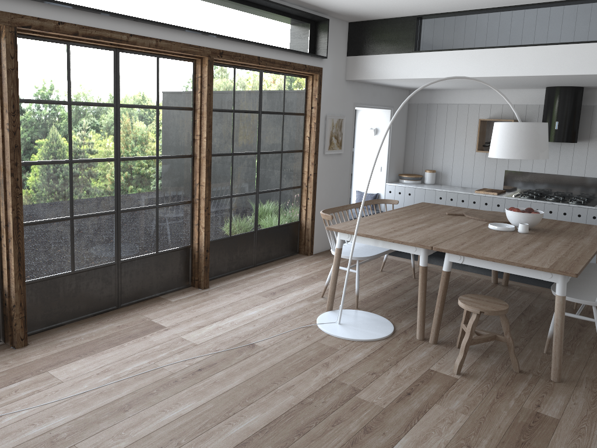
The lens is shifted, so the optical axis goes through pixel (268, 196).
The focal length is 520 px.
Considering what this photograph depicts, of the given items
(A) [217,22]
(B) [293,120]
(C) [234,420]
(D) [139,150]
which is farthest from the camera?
(B) [293,120]

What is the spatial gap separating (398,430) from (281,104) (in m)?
3.79

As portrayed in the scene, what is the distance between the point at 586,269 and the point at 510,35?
2.45m

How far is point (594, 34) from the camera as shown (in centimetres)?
482

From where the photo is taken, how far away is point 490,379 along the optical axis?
3.38 meters

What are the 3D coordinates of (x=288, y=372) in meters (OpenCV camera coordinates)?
(0.14, 1.16, 3.38)

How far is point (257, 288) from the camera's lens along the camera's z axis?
5.03 m

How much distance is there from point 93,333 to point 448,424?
2540 mm

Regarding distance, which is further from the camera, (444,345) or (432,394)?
(444,345)

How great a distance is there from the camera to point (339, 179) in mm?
6637

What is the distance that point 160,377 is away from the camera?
10.7 feet

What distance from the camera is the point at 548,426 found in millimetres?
2870

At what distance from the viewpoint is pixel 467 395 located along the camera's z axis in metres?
3.18

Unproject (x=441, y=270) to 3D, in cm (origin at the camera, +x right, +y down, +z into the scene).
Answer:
(197, 84, 587)

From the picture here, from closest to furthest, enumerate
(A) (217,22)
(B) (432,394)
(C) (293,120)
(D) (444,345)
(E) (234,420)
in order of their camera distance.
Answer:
1. (E) (234,420)
2. (B) (432,394)
3. (D) (444,345)
4. (A) (217,22)
5. (C) (293,120)

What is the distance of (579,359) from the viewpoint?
147 inches

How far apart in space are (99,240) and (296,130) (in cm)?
275

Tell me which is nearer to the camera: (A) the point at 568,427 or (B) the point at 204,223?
(A) the point at 568,427

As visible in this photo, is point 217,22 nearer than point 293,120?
Yes

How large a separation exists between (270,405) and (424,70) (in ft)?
13.8

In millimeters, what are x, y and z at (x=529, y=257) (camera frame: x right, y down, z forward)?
(1816, 425, 3583)

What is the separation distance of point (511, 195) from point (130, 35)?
17.1 ft

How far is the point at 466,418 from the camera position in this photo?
292 cm
